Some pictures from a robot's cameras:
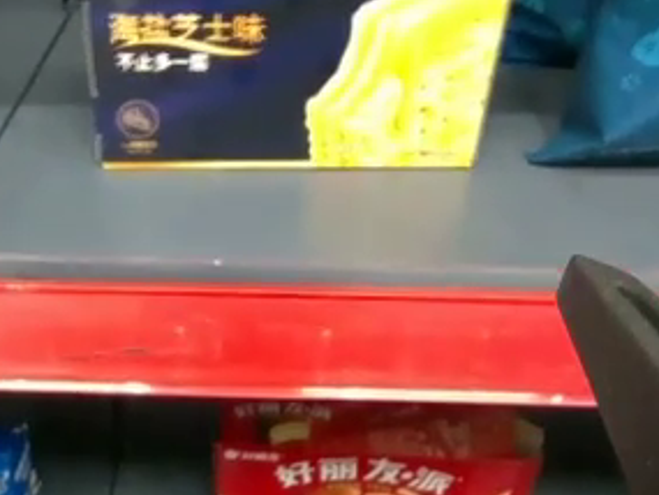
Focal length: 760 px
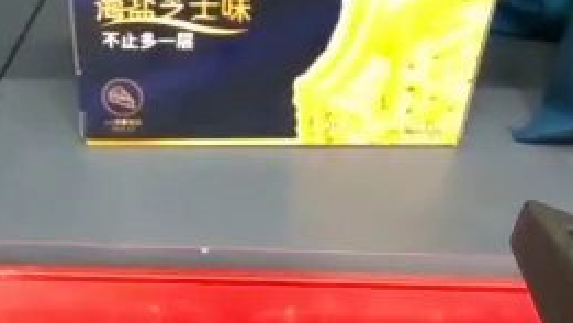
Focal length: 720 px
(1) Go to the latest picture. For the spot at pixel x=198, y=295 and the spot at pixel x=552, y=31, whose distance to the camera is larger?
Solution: The spot at pixel x=552, y=31.
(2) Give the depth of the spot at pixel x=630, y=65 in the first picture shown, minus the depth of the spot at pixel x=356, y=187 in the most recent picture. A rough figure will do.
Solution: 5 cm.
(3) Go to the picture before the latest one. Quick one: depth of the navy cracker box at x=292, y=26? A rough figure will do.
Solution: 30 cm.
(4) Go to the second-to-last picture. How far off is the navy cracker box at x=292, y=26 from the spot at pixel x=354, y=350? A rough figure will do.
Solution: 13 cm.
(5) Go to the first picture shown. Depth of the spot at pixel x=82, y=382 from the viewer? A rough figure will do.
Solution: 26 cm.
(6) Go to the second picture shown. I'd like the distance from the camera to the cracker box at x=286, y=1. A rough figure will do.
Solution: 28 cm.
